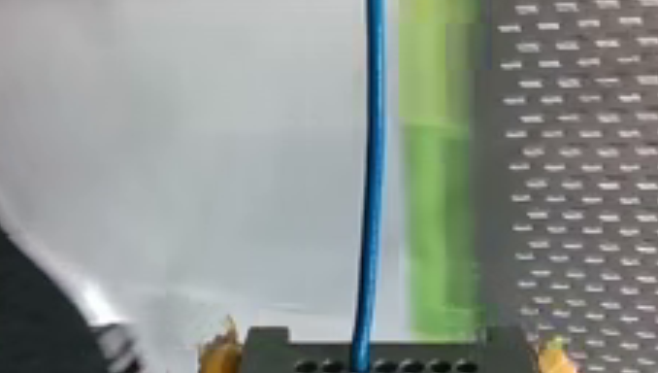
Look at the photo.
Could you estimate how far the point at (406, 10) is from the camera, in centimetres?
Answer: Roughly 48.2 cm.
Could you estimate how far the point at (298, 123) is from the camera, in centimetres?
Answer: Roughly 54.8 cm.
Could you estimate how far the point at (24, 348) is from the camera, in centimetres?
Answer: Roughly 68.2 cm.
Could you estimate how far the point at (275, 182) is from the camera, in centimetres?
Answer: Roughly 57.9 cm.
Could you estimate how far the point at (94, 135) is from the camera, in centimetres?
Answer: Roughly 62.4 cm.
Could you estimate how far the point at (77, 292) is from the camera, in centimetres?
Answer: Roughly 72.5 cm.
